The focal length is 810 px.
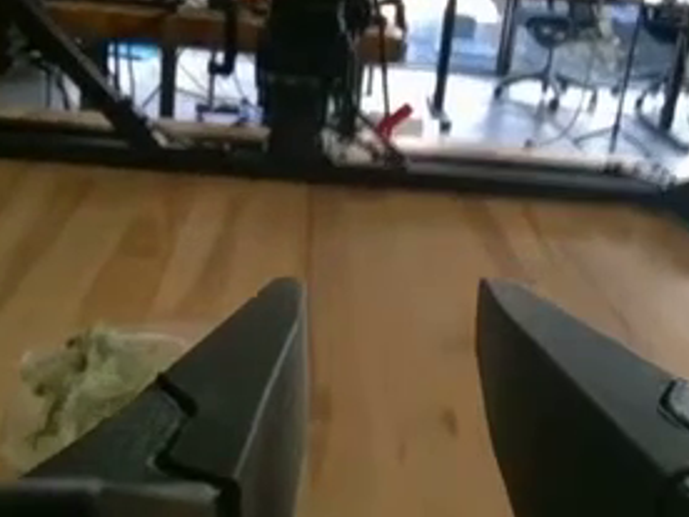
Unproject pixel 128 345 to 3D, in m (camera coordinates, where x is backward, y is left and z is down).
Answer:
(-0.357, 0.094, 0.037)

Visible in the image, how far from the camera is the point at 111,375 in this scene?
0.34m

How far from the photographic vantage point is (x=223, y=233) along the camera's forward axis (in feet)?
2.08

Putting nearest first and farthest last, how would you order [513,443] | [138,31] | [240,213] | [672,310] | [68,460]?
[68,460] < [513,443] < [672,310] < [240,213] < [138,31]

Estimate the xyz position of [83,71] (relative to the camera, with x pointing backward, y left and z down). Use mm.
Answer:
(-718, 236, -169)

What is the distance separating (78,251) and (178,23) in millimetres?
1146

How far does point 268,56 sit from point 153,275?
0.26 meters

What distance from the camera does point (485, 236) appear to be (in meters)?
0.68

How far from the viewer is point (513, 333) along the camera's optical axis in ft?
0.31

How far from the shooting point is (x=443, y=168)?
2.559 ft

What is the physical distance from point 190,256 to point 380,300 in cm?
14.3

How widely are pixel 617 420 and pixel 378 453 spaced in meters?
0.34

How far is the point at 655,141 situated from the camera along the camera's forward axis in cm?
403.6

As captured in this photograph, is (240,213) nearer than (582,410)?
No

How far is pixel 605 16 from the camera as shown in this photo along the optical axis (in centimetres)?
409.9

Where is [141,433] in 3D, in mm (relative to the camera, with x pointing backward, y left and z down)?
(-67, 16, 14)

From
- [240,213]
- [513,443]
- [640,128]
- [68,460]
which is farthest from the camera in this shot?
[640,128]

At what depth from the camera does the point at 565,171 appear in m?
0.82

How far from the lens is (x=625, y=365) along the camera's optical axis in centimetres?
8.1

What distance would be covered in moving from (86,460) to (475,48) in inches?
168.35

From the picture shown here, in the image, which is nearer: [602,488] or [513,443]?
[602,488]

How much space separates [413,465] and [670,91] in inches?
168.70

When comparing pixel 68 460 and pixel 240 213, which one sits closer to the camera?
pixel 68 460
